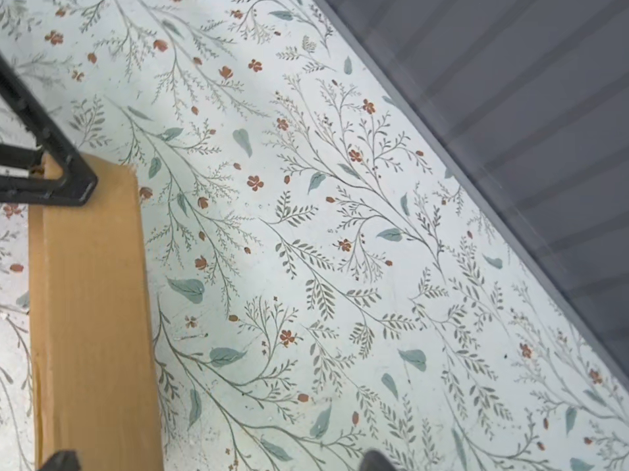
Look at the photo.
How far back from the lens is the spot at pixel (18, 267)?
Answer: about 303 millimeters
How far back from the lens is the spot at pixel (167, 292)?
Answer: about 354 millimeters
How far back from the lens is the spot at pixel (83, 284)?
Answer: about 175 millimeters
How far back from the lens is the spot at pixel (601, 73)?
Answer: about 484 millimeters
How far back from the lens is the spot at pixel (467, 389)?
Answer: about 469 millimeters
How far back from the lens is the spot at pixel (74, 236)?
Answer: about 179 millimeters
